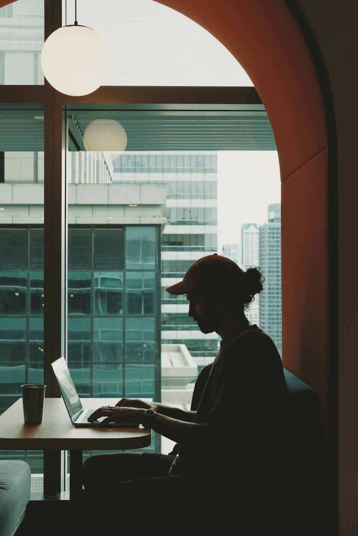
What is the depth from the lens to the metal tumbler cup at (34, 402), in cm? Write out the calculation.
Edge pixels: (33, 383), (33, 424)
Actual size across the view ≈ 17.3 cm
Apparent size = 424 - 383 = 41 px
Focal length ≈ 480 px
Depth = focal length * actual size / apparent size = 480 * 17.3 / 41 = 202.5 cm
